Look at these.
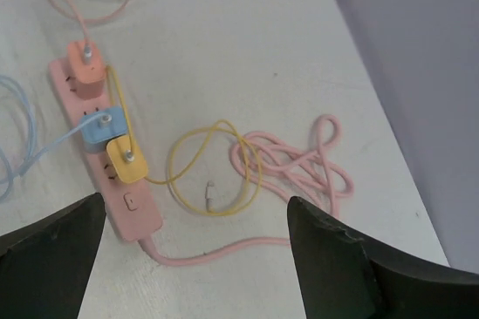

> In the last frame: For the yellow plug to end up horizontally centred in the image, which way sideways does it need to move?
right
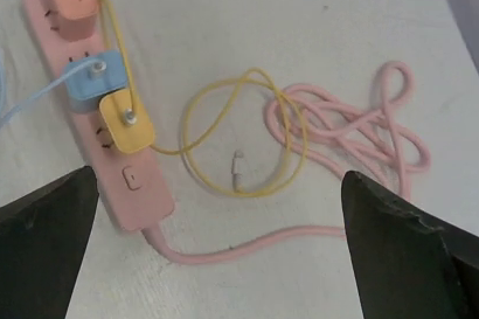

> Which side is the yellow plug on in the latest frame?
left
